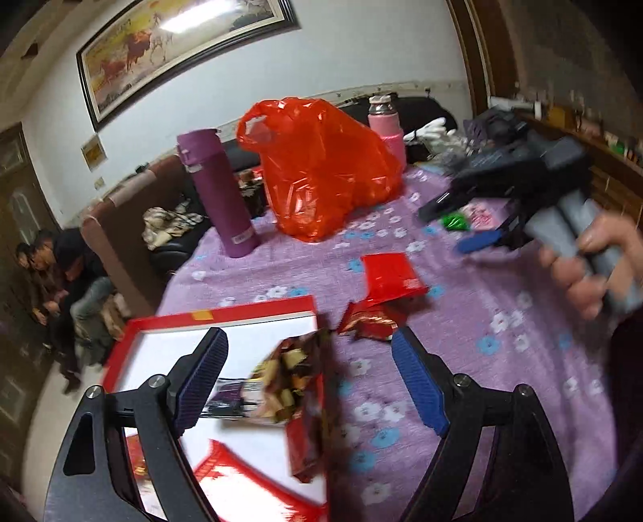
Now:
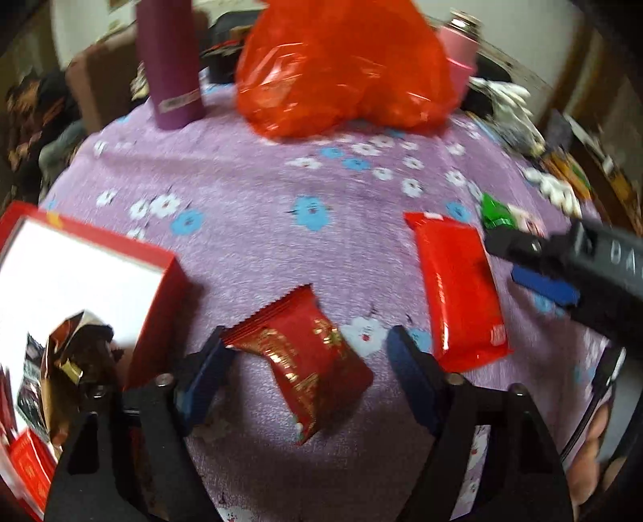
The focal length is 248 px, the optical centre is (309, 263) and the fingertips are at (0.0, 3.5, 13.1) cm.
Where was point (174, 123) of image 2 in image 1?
[244, 250]
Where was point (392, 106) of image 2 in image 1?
[369, 192]
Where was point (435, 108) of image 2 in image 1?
[392, 179]
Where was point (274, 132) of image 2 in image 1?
[315, 237]
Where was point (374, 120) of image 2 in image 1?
[363, 205]
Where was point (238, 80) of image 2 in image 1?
[268, 212]
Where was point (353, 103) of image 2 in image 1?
[349, 202]
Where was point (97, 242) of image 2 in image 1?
[248, 317]
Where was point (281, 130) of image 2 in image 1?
[319, 234]
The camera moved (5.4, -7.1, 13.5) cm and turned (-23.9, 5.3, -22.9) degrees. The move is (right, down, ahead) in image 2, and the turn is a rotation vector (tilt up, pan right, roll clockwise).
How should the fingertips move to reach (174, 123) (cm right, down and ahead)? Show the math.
Same point in image 1: (244, 250)
Lens distortion: too large to triangulate
Estimated depth ~ 20.6 cm
Right of the camera ~ -14.5 cm
Down from the camera ~ -15.0 cm
Offset = (right, down, depth) - fingertips = (-14.5, -15.0, 20.6) - (0.0, 3.5, 13.1) = (-14.5, -18.5, 7.5) cm
Between the fingers? no
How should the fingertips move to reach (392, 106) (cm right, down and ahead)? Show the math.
Same point in image 1: (369, 192)
Lens distortion: too large to triangulate
Estimated depth ~ 20.9 cm
Right of the camera ~ 8.6 cm
Down from the camera ~ -16.3 cm
Offset = (right, down, depth) - fingertips = (8.6, -16.3, 20.9) - (0.0, 3.5, 13.1) = (8.6, -19.8, 7.8) cm
Between the fingers? no
